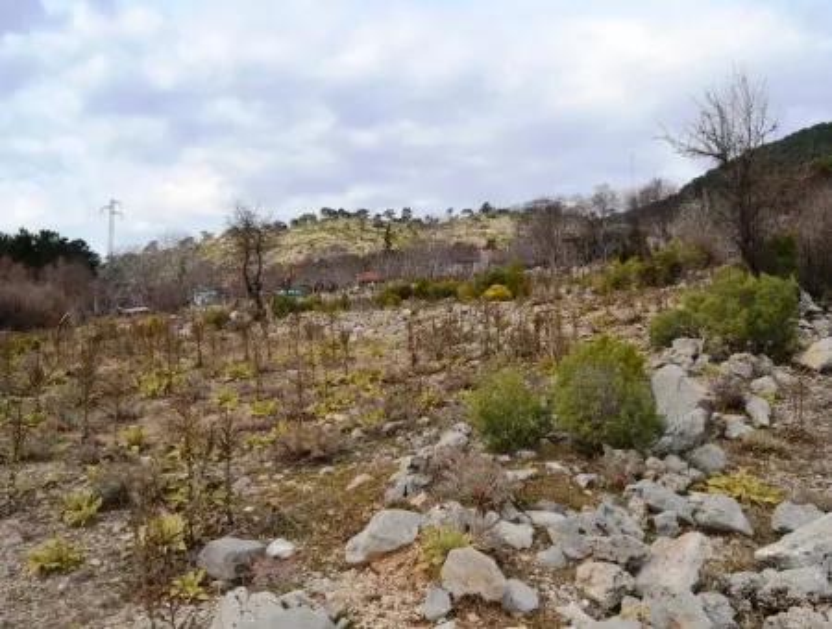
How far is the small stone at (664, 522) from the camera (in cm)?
502.3
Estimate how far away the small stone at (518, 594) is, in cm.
416.4
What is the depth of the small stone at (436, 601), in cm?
410.5
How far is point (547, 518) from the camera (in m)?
5.05
